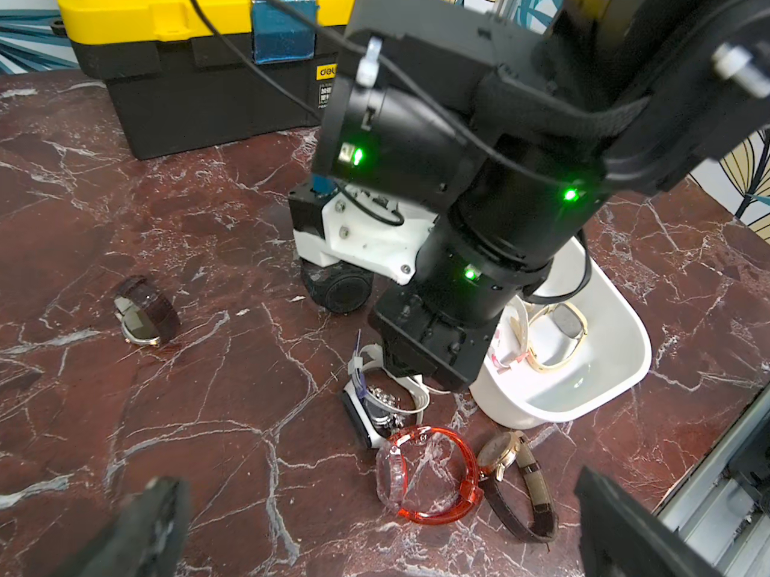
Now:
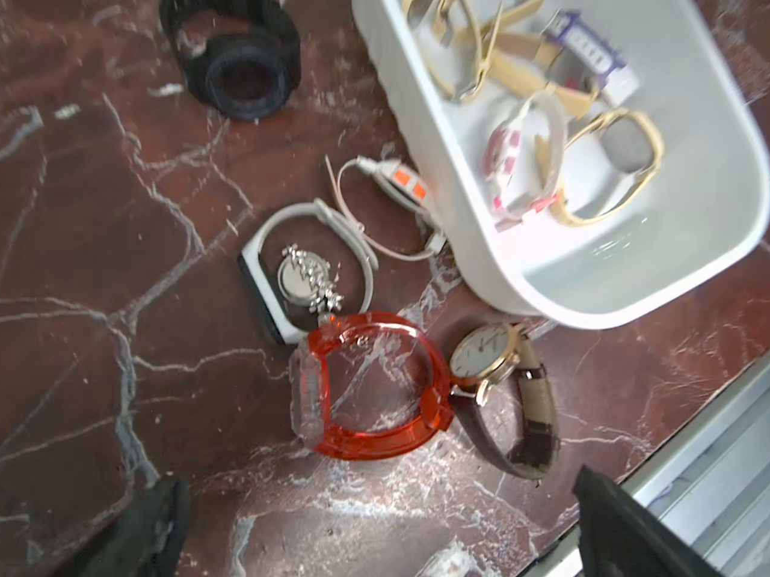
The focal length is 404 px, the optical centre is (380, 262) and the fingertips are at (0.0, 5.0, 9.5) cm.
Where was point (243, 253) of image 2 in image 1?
[345, 389]
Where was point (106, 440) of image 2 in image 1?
[260, 515]
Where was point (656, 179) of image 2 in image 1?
[589, 340]
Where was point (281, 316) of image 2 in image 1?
[370, 427]
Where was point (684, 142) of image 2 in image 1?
[600, 317]
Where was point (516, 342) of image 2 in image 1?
[516, 442]
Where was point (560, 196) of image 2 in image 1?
[531, 351]
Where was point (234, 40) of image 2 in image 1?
[344, 273]
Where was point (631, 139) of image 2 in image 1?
[568, 317]
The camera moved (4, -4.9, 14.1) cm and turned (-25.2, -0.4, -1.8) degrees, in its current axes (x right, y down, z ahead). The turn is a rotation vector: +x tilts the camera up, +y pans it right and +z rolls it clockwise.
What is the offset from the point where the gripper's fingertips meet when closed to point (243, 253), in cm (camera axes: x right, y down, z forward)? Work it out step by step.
In image 1: (345, 389)
Lens distortion: small
Without the rotation = (345, 389) rotated by (25.2, 0.4, 1.8) degrees = (348, 206)
Shift in x = 348 - 243 = 105 px
Pixels from centre = 348 - 380 = -32 px
Depth = (focal length * move right - pixels from centre * move ahead) / shift = (404 * 4 - (-32) * 14.1) / 105 = (1616 - (-451.2)) / 105 = 2067.2 / 105 = 19.7 cm
Right of the camera = (x - centre x) * depth / focal length = (243 - 380) * 19.7 / 404 = -6.7 cm
Down from the camera = (y - centre y) * depth / focal length = (253 - 262) * 19.7 / 404 = -0.4 cm
From the fingertips = (right, down, depth) - fingertips = (-6.7, -0.4, 19.7) - (0.0, 5.0, 9.5) = (-6.7, -5.4, 10.2) cm
Between the fingers? no
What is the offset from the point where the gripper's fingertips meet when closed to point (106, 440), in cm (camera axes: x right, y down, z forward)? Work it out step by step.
In image 1: (260, 515)
Lens distortion: small
Without the rotation = (260, 515) rotated by (25.2, 0.4, 1.8) degrees = (276, 307)
Shift in x = 276 - 106 = 170 px
Pixels from centre = 276 - 380 = -104 px
Depth = (focal length * move right - pixels from centre * move ahead) / shift = (404 * 4 - (-104) * 14.1) / 170 = (1616 - (-1466.4)) / 170 = 3082.4 / 170 = 18.1 cm
Right of the camera: about -12.3 cm
Down from the camera: about 7.5 cm
From the fingertips = (right, down, depth) - fingertips = (-12.3, 7.5, 18.1) - (0.0, 5.0, 9.5) = (-12.3, 2.5, 8.6) cm
Between the fingers? no
